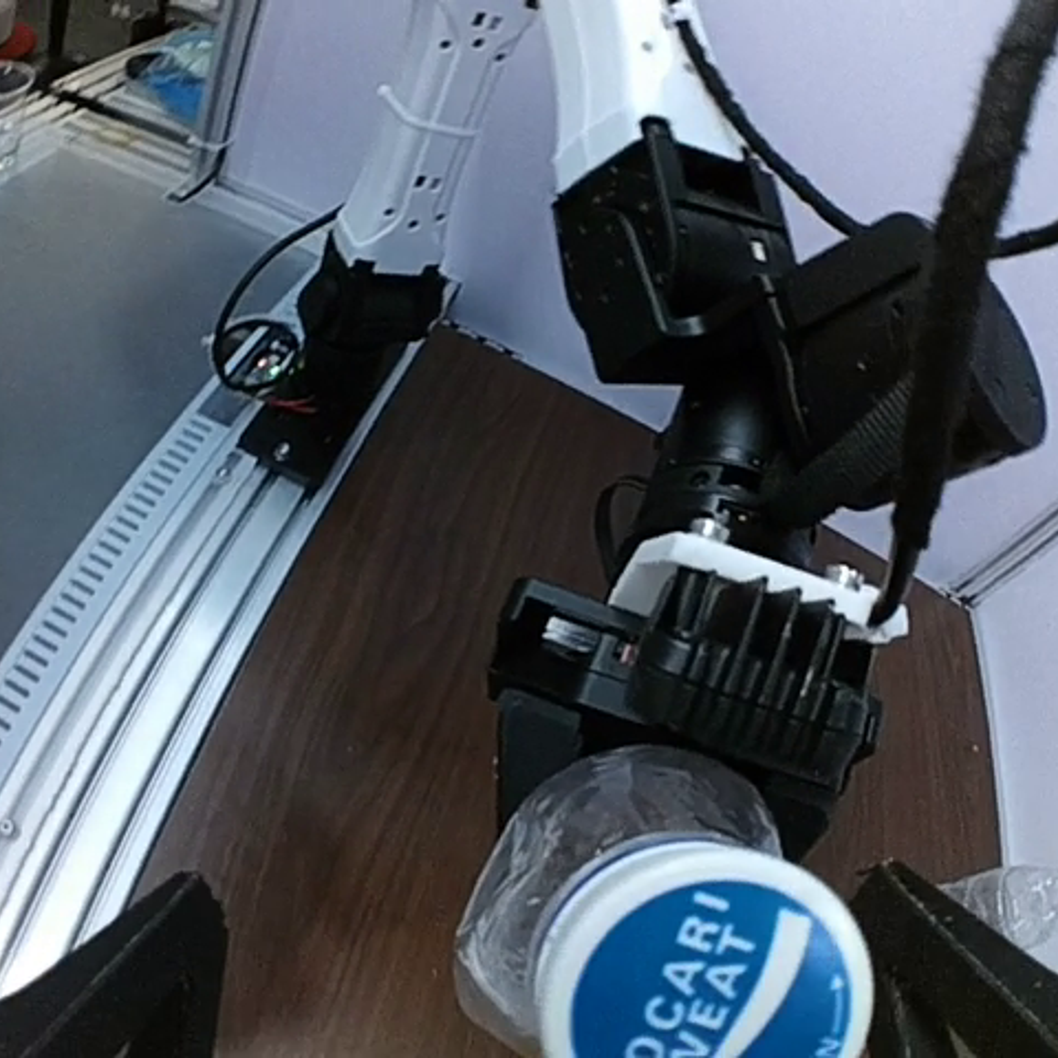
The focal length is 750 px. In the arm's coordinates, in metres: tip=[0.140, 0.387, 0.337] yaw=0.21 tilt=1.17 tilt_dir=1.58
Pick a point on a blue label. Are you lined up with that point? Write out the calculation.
Blue label: at (721, 964)
Where the gripper would land if it went straight down: (540, 925)
Offset right in the picture: about -0.001 m
Offset up in the picture: about -0.011 m
Picture right, in the arm's axes = (cos(yaw), sin(yaw)) = (cos(0.21), sin(0.21)) = (0.978, 0.208)
Picture up, in the arm's axes = (-sin(yaw), cos(yaw)) = (-0.208, 0.978)
Move = offset right * picture right + offset up * picture up = -0.001 * (0.978, 0.208) + (-0.011) * (-0.208, 0.978) = (0.001, -0.011) m
New position = tip + move = (0.140, 0.387) + (0.001, -0.011) = (0.141, 0.376) m
Length of the move = sqrt(0.001^2 + (-0.011)^2) = 0.011 m
Lined up (within 0.02 m)? 0.011 < 0.02, so yes
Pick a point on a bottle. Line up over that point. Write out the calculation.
Bottle: at (1030, 904)
Where the gripper would land if it went straight down: (540, 925)
Offset right in the picture: about 0.400 m
Offset up in the picture: about 0.028 m
Picture right, in the arm's axes = (cos(yaw), sin(yaw)) = (cos(0.21), sin(0.21)) = (0.978, 0.208)
Picture up, in the arm's axes = (-sin(yaw), cos(yaw)) = (-0.208, 0.978)
Move = offset right * picture right + offset up * picture up = 0.400 * (0.978, 0.208) + 0.028 * (-0.208, 0.978) = (0.385, 0.111) m
New position = tip + move = (0.140, 0.387) + (0.385, 0.111) = (0.525, 0.498) m
Length of the move = sqrt(0.385^2 + 0.111^2) = 0.401 m
Already lined up (within 0.02 m)? 0.401 >= 0.02, so no
